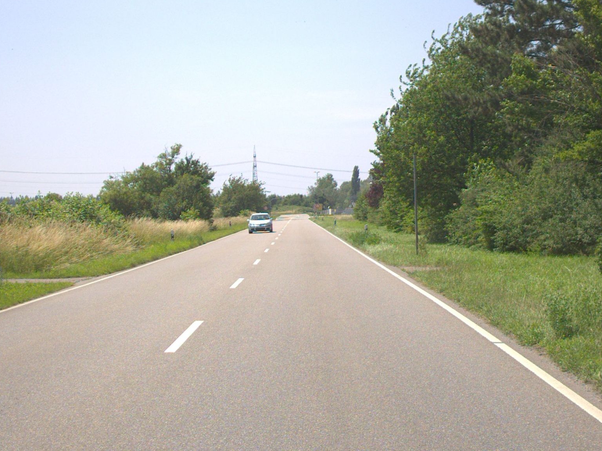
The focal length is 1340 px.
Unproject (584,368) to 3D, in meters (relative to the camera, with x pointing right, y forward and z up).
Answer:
(2.56, 12.07, -1.29)

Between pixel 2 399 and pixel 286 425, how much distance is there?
2.76m

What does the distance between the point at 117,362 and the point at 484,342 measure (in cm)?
435

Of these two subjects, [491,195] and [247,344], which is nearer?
[247,344]

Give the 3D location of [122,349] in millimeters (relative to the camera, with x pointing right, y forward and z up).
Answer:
(-1961, 14726, -1348)

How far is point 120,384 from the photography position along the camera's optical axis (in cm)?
1161

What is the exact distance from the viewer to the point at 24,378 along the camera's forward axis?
486 inches

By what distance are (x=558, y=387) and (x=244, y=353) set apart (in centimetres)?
388

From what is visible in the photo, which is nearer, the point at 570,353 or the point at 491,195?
the point at 570,353

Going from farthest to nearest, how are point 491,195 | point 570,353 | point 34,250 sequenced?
point 491,195 > point 34,250 > point 570,353

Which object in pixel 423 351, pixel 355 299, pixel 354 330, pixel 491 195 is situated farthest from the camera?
pixel 491 195

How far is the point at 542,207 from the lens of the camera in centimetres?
4058

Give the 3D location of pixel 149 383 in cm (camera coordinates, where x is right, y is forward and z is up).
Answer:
(-131, 1163, -136)

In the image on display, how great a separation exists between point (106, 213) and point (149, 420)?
4311 centimetres

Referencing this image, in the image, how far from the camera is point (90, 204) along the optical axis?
52613 millimetres

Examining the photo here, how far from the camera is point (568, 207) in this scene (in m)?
39.6

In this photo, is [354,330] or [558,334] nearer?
[558,334]

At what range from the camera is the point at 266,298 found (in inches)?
890

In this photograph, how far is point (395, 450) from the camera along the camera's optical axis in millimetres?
8499

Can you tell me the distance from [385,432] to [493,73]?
5626 cm

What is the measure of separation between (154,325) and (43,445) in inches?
362

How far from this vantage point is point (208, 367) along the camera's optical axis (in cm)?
1283

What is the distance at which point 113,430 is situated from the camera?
9.24 m
